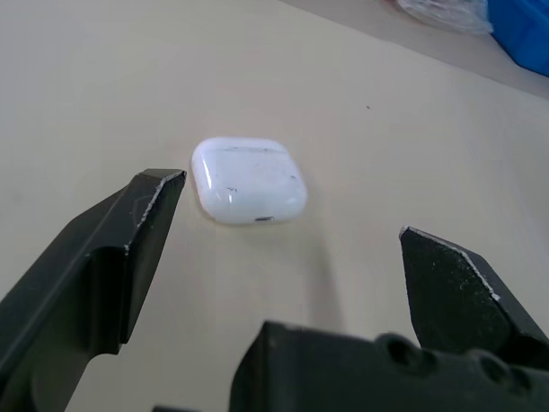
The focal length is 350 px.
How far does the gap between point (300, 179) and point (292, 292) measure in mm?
51

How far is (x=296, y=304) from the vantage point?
134mm

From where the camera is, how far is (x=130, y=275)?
0.063 metres

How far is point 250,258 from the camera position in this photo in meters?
0.140

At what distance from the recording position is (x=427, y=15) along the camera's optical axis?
364 mm

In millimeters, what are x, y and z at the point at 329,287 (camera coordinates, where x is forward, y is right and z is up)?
(142, 22, -33)

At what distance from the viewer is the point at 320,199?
0.168 meters

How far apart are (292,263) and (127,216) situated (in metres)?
0.088

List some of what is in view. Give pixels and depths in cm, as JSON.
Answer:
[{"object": "case", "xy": [249, 181], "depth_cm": 15.2}]

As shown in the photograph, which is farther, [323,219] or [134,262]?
[323,219]

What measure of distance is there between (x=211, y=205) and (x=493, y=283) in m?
0.102

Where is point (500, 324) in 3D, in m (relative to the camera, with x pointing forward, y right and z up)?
(0.067, 0.044, -0.023)

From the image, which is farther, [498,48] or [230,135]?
[498,48]

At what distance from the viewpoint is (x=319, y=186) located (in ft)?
0.566

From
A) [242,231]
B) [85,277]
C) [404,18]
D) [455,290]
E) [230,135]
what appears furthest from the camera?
[404,18]

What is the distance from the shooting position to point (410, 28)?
13.29 inches

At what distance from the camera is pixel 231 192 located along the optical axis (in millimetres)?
146
